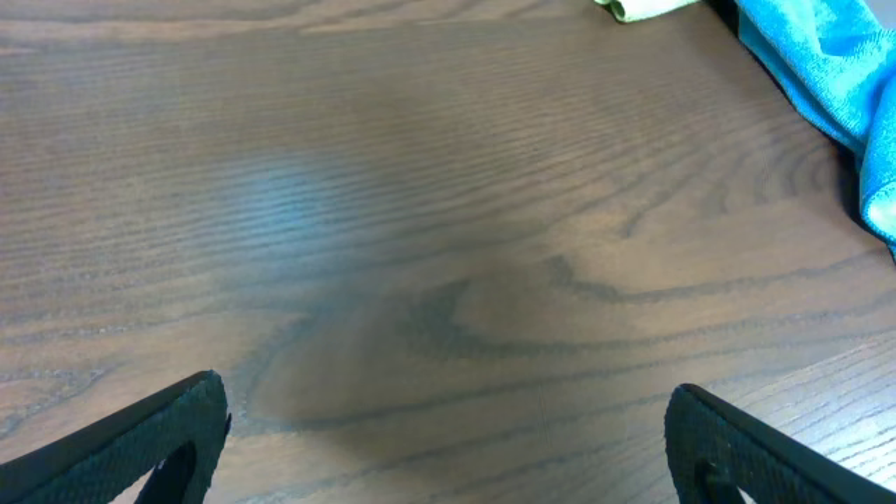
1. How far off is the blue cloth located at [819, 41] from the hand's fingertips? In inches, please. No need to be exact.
16 inches.
